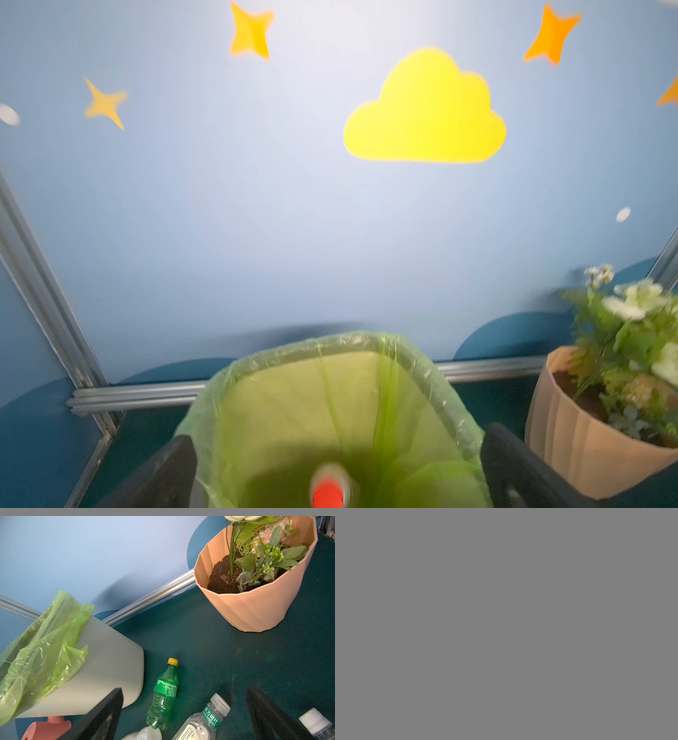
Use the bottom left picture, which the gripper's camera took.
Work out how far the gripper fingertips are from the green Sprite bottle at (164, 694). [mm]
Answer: 271
